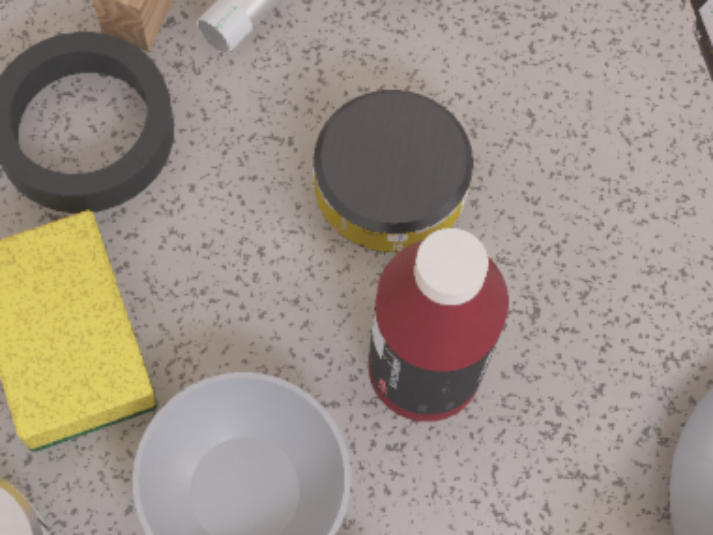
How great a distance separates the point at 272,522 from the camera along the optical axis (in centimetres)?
67.3

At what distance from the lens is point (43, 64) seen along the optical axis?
744 millimetres

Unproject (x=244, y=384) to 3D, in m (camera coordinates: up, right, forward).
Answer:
(-0.059, -0.056, 0.672)

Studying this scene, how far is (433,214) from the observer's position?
70.4cm

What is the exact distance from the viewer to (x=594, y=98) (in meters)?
0.771

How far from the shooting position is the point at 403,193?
707 mm

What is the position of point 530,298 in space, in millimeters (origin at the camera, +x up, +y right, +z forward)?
(-16, 93, 725)

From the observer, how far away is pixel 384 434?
69.6cm

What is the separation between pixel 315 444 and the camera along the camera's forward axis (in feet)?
2.217

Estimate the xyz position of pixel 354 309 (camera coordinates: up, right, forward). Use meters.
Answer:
(-0.022, -0.001, 0.720)

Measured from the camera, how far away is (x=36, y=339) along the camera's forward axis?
0.676 meters

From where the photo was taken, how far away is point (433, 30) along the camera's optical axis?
30.86 inches
